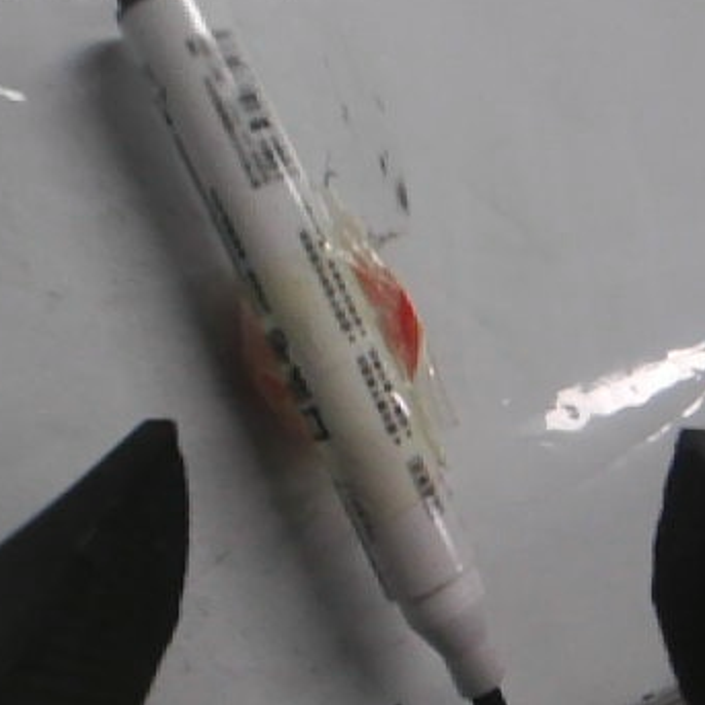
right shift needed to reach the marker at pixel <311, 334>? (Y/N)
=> N
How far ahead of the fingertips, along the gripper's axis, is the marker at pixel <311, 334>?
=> 40 mm
